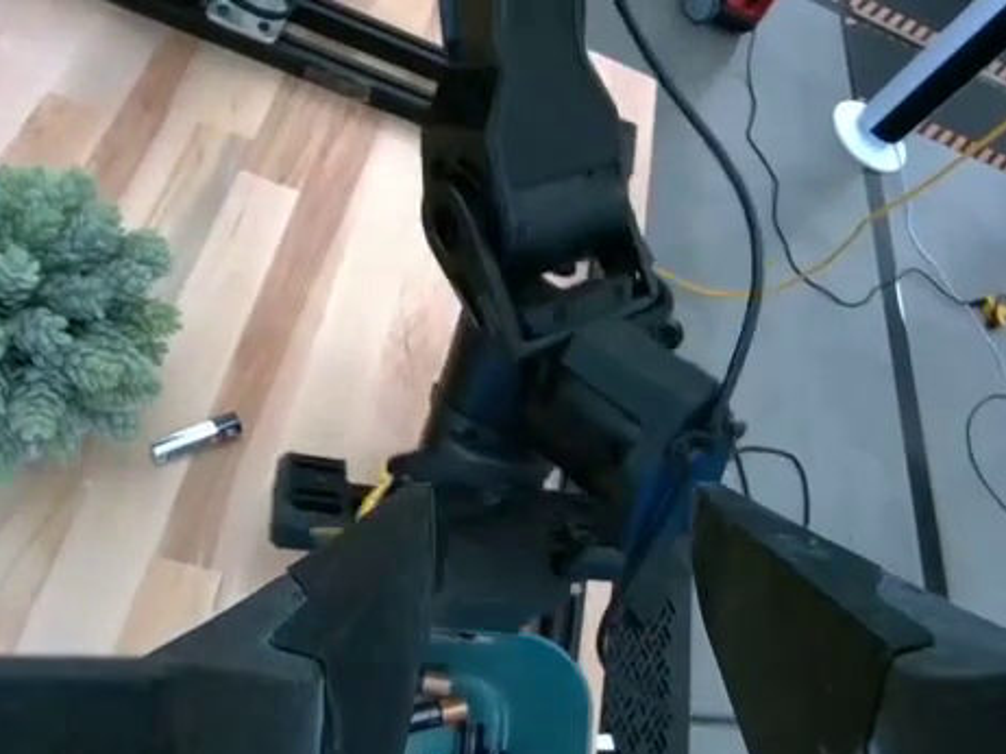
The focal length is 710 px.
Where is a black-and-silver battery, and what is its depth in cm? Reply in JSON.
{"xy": [218, 428], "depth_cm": 40.6}
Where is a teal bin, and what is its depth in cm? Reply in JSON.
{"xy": [519, 678], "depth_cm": 37.2}
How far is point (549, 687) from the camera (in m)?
0.360
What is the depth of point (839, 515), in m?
1.683
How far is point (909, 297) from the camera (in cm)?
212.2
